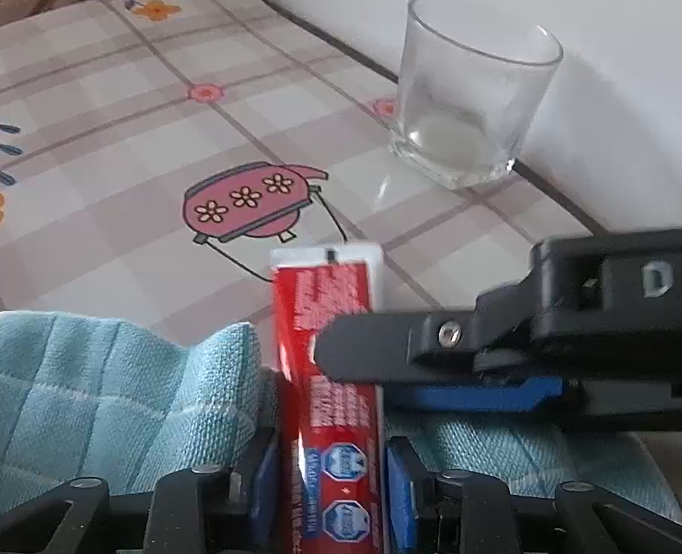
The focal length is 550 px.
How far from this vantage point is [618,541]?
0.08 m

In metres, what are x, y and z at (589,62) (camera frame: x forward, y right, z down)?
(0.247, 0.125, -0.111)

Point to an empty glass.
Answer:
[474,107]

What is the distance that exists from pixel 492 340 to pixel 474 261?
123 millimetres

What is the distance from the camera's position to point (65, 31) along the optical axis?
0.32m

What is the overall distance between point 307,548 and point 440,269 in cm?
13.7

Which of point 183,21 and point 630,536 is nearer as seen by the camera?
point 630,536

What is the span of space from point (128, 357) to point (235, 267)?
6.4cm

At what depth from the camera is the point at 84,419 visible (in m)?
0.15

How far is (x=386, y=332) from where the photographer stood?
138 mm

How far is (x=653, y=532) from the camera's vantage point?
0.242 feet

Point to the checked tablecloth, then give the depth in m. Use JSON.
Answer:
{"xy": [111, 114], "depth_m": 0.267}

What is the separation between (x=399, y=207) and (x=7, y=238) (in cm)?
17.3

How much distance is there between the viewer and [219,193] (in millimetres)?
239

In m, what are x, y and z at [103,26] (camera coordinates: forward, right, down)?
(0.328, -0.161, -0.174)

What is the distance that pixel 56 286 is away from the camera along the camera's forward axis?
0.19m

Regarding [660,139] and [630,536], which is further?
[660,139]

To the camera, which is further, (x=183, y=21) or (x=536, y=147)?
(x=183, y=21)

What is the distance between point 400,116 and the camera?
262 millimetres

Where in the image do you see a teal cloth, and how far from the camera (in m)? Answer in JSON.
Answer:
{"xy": [97, 395], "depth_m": 0.153}
